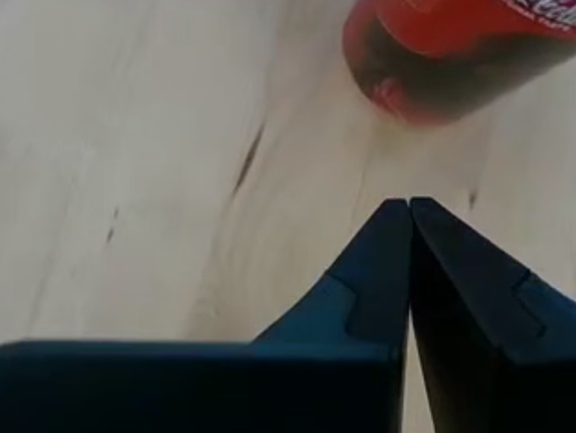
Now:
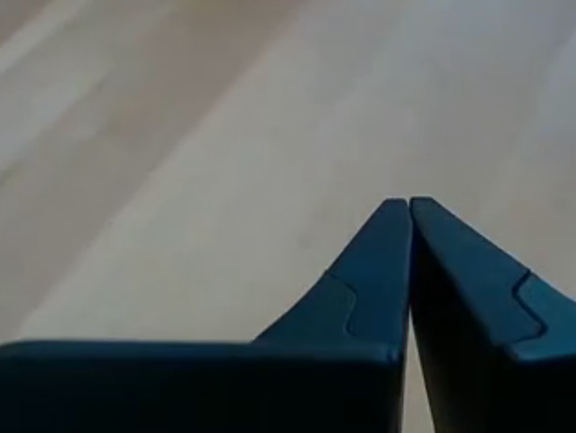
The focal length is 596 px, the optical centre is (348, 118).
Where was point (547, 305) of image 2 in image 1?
on the gripper
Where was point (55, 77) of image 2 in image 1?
out of view
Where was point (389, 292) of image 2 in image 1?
on the gripper
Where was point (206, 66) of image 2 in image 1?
out of view
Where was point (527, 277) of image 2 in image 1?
on the gripper
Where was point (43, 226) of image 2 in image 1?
out of view
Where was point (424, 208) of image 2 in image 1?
on the gripper
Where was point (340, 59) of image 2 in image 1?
out of view
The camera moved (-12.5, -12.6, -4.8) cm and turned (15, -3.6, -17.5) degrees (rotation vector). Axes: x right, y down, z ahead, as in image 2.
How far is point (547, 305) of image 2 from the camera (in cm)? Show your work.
Match in image 1: it moves with the camera, so can't triangulate
Estimated depth ~ 6.5 cm
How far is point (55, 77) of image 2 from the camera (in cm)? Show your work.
Match in image 1: out of view, so can't triangulate
Estimated depth ~ 27.5 cm
